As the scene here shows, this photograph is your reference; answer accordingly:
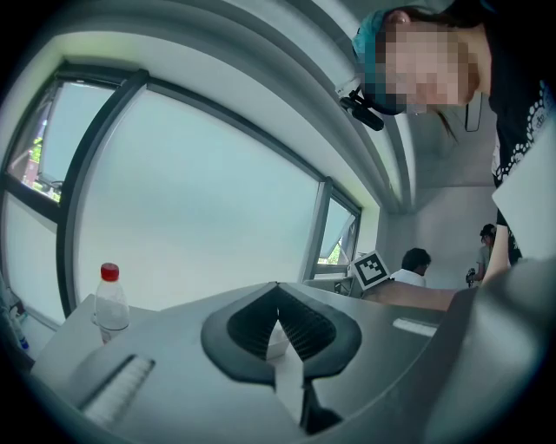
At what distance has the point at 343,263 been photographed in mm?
1706

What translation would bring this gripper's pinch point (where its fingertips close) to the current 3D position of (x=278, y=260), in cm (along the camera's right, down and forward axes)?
(-1.0, 27.3, 90.8)

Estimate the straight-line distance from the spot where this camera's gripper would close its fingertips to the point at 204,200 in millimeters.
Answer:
739

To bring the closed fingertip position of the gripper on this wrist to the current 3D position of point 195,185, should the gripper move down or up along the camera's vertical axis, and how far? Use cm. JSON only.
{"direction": "up", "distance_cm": 24.9}

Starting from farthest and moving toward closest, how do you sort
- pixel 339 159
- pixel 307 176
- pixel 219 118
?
pixel 307 176 > pixel 339 159 > pixel 219 118

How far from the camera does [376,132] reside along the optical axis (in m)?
0.727

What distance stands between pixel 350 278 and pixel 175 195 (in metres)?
0.825

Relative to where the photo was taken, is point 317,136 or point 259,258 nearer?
point 317,136

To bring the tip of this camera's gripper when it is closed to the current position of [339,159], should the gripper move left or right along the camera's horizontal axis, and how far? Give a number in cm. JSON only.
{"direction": "right", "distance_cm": 45.7}

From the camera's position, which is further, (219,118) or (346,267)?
(346,267)

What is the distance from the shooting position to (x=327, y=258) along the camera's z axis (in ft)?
5.824

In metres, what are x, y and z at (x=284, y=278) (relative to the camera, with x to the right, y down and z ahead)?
(0.050, 0.506, 1.063)

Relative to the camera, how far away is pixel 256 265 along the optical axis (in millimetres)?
903

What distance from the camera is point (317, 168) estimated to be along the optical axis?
44.32 inches

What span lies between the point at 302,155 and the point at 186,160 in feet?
2.725

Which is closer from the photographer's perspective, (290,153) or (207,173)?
(207,173)

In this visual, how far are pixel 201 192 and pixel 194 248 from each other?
0.322m

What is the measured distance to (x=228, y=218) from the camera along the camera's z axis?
77.5cm

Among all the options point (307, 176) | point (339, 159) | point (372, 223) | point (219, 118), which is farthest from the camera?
point (372, 223)

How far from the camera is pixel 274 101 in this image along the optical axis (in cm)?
55.5

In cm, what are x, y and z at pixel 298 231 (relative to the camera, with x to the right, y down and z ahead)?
(17.3, 10.0, 114.1)

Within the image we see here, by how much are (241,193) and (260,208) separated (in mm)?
164

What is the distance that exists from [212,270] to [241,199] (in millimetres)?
483

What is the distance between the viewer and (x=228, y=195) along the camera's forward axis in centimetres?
77.3

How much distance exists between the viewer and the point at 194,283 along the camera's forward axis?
64.8 cm

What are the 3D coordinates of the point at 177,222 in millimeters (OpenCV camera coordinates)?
(-540, 14, 602)

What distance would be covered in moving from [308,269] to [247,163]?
0.993 m
